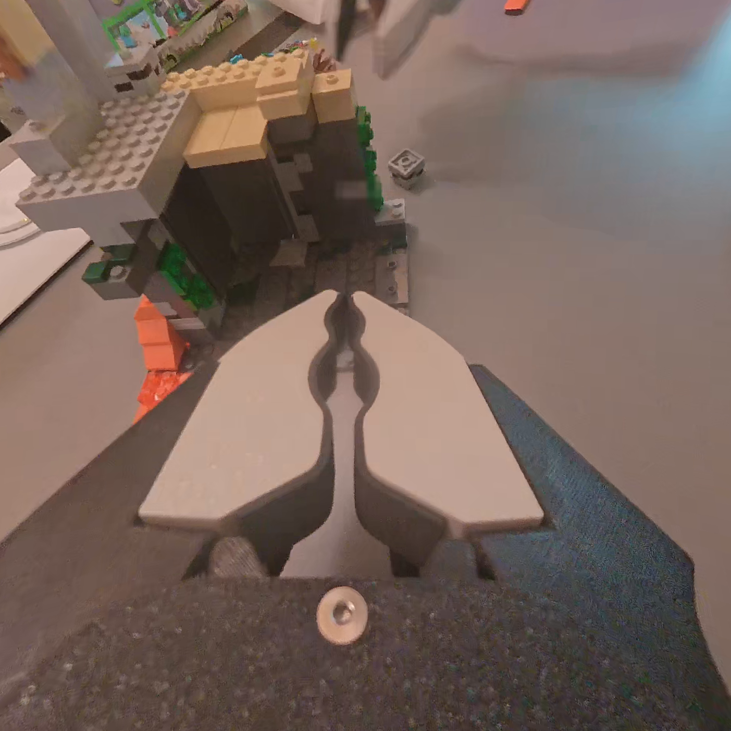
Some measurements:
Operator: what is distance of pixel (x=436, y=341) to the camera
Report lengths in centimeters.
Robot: Roughly 10.4 cm from the viewpoint.
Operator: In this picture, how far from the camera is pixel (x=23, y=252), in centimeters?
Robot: 27.2 cm or so.
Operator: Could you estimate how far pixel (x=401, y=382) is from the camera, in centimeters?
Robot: Roughly 9.1 cm from the viewpoint.
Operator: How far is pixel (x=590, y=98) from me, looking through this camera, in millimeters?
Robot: Maybe 268 mm.
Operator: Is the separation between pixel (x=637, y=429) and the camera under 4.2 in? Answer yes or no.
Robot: No.
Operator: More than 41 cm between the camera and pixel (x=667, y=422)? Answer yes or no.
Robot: No.
